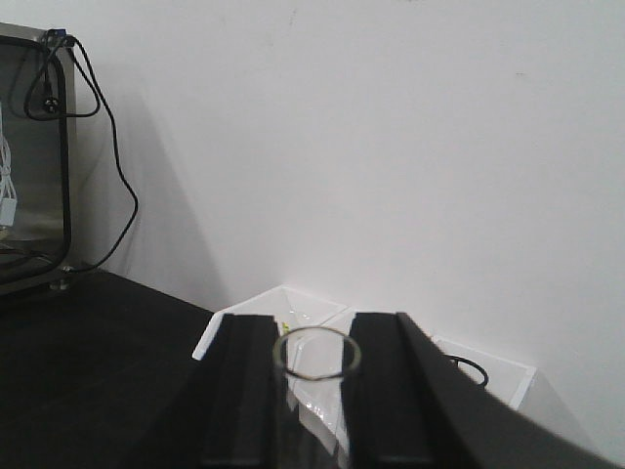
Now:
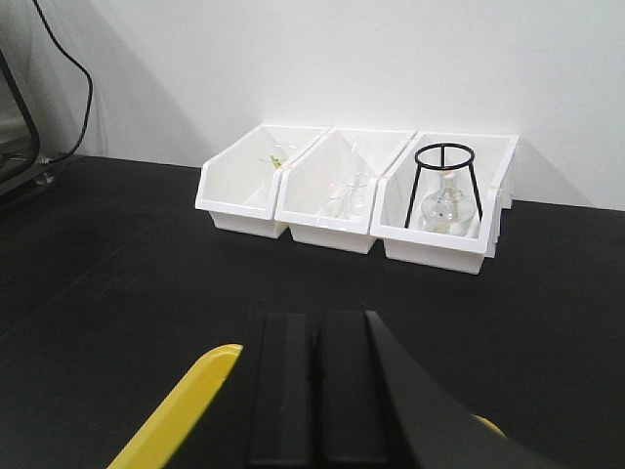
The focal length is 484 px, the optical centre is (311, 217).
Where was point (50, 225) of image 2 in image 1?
[45, 335]
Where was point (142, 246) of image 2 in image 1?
[126, 384]
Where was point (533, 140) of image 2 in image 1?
[550, 377]
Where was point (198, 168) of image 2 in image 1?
[210, 312]
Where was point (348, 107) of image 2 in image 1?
[369, 293]
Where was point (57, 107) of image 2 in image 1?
[97, 221]
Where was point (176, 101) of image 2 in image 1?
[208, 244]
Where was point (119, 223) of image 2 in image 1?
[113, 351]
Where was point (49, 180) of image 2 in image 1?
[63, 287]
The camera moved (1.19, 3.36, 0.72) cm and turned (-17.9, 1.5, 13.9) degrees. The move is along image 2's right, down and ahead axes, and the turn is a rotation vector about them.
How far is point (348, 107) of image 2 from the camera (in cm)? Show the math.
Match in image 1: (369, 293)
Lens distortion: small
Without the rotation = (369, 293) rotated by (17.9, -1.5, -13.9) degrees = (355, 127)
Shift in y = 127 - 107 = 20 px
Pixels from centre = 127 - 217 = -90 px
Depth = (focal length * move down - pixels from centre * move ahead) / shift = (484 * 3.36 - (-90) * 0.72) / 20 = (1626.24 - (-64.8)) / 20 = 1691.04 / 20 = 84.6 cm
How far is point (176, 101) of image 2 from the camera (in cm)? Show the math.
Match in image 1: (208, 244)
Lens distortion: small
Without the rotation = (208, 244) rotated by (17.9, -1.5, -13.9) degrees = (183, 118)
Shift in y = 118 - 101 = 17 px
Pixels from centre = 118 - 217 = -99 px
Depth = (focal length * move down - pixels from centre * move ahead) / shift = (484 * 3.36 - (-99) * 0.72) / 17 = (1626.24 - (-71.28)) / 17 = 1697.52 / 17 = 99.9 cm
